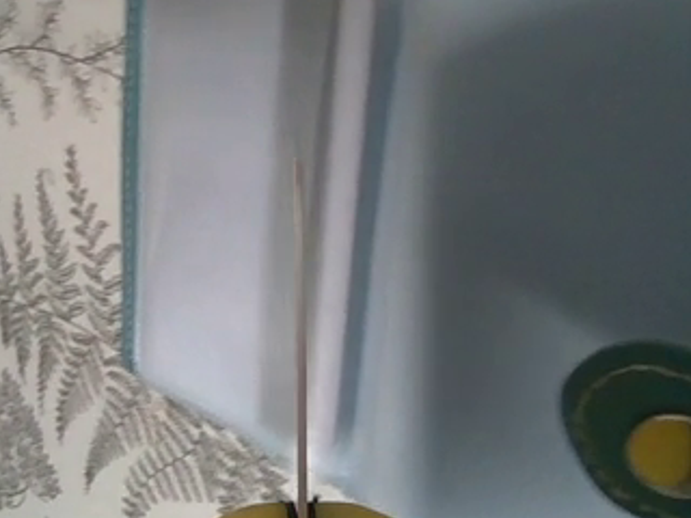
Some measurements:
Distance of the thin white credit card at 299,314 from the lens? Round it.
6in
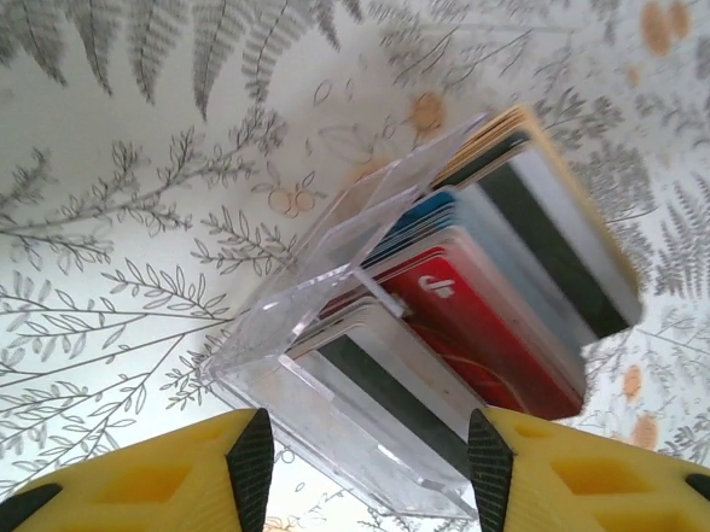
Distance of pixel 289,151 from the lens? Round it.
7in
